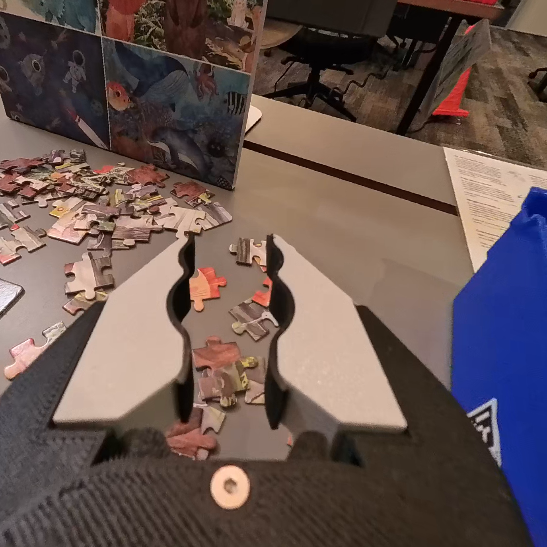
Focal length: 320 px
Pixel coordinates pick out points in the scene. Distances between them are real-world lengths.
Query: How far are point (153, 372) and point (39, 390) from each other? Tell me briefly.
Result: approx 2.4 cm
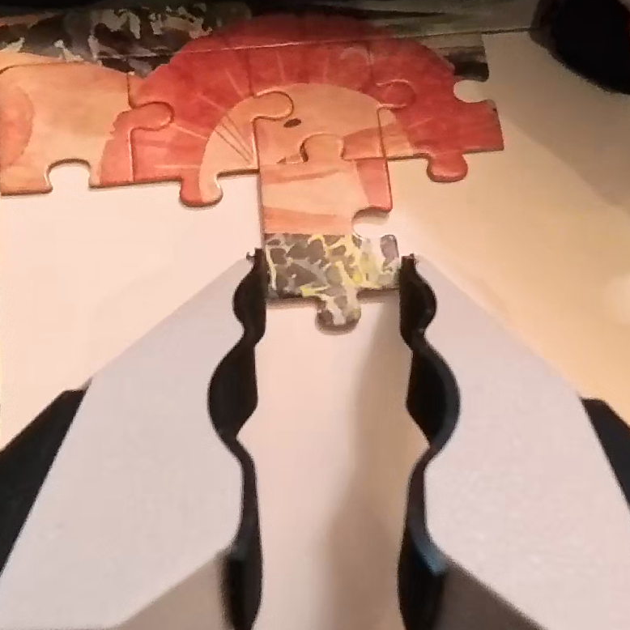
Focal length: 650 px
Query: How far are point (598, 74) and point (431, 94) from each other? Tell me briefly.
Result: approx 4.3 cm
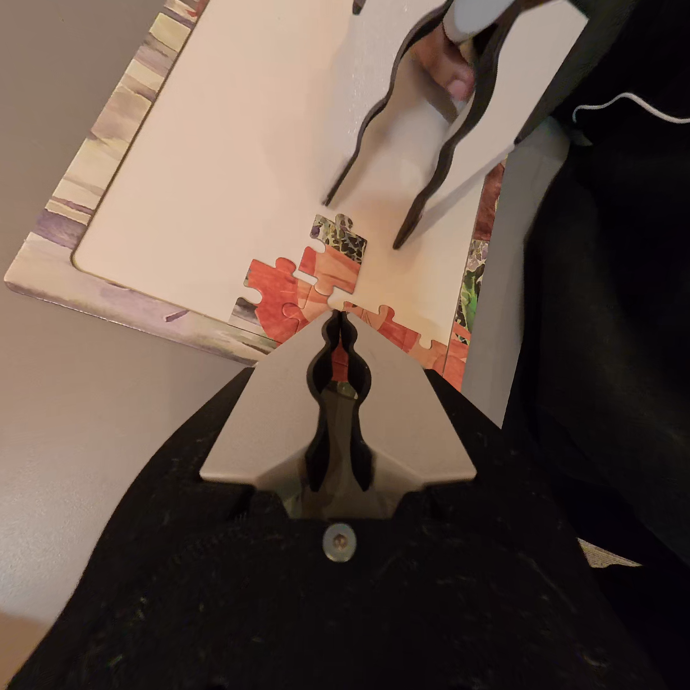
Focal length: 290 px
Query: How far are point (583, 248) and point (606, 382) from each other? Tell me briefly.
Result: approx 9.4 cm
